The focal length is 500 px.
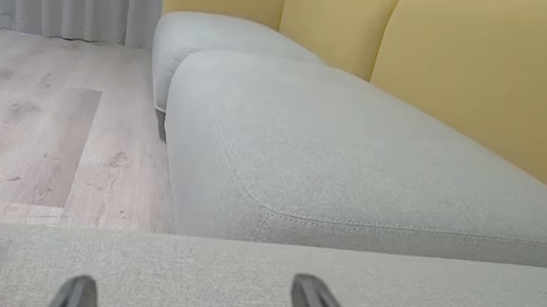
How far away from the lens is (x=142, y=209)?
1237 millimetres

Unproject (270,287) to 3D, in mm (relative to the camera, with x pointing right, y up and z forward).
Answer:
(-1, -91, 340)

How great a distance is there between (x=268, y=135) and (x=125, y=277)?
1.609 ft

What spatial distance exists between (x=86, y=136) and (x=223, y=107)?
0.880 metres

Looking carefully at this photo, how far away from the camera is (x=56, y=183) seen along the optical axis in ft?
4.155

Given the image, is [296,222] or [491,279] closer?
[491,279]

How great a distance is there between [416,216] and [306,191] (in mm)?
135

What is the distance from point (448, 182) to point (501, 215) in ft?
0.255

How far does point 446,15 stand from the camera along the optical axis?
1.391m

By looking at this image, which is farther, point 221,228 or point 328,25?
point 328,25

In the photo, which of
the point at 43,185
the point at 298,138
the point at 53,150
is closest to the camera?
the point at 298,138

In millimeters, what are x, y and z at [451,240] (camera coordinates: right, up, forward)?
(210, -106, 630)

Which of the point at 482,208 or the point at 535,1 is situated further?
the point at 535,1

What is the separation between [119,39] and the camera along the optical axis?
351.2 cm

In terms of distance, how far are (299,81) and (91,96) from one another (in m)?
1.287

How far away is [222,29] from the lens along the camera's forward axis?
205.5 cm

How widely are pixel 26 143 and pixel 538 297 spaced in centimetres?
145.1

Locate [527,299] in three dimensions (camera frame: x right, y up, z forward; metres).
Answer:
(0.196, -0.114, 0.407)

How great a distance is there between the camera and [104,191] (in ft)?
4.207

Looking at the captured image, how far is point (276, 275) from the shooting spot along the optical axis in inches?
14.15

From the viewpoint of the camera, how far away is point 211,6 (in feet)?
9.015

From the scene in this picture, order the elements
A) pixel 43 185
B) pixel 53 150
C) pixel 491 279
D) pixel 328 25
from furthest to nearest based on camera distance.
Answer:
1. pixel 328 25
2. pixel 53 150
3. pixel 43 185
4. pixel 491 279

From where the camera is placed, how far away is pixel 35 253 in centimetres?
32.5
